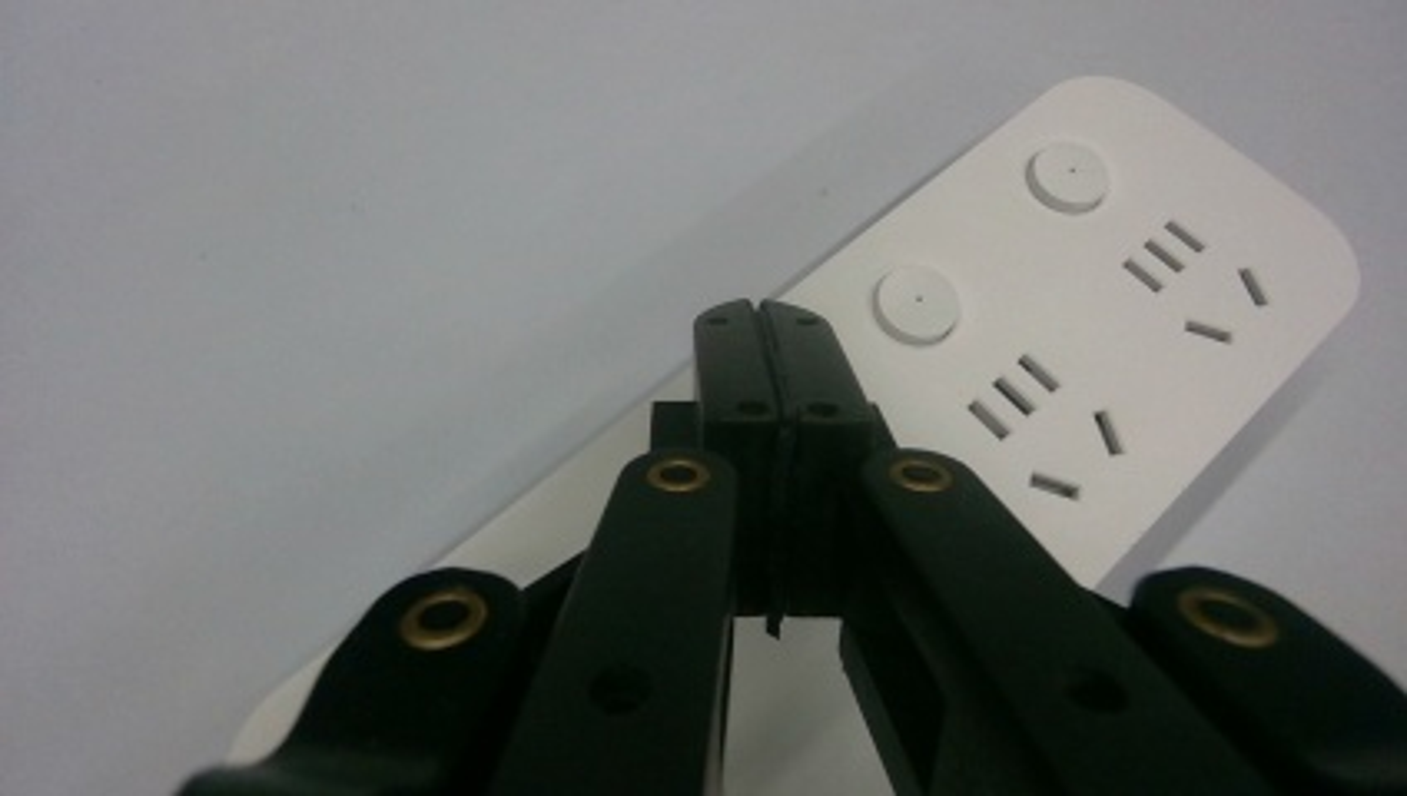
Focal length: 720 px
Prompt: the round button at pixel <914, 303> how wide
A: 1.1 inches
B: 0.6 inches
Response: B

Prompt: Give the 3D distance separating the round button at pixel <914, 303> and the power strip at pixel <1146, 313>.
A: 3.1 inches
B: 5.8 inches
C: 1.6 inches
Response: C

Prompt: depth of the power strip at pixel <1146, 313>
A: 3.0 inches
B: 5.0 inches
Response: B

